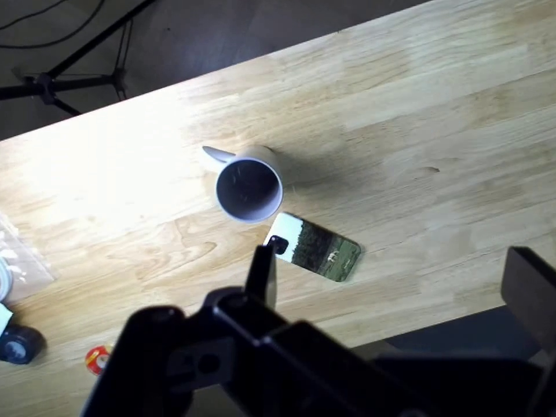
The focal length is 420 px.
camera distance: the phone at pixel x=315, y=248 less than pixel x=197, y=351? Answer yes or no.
No.
